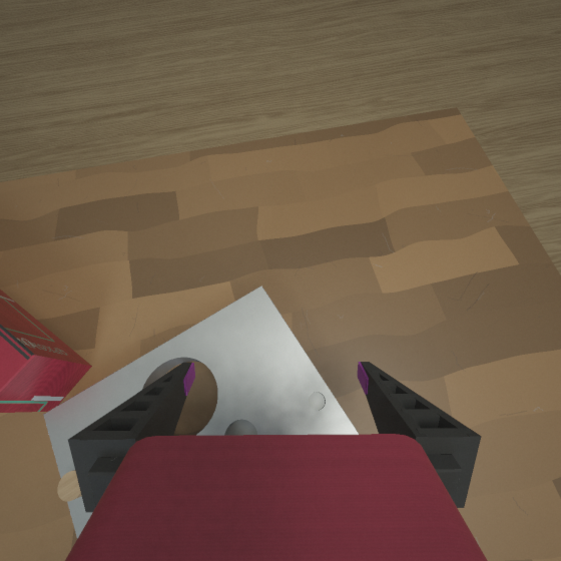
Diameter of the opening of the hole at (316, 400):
11 millimeters
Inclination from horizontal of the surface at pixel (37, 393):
90 deg
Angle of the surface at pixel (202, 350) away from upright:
90 deg
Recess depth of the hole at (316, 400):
4 millimeters
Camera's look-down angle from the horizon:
67 deg
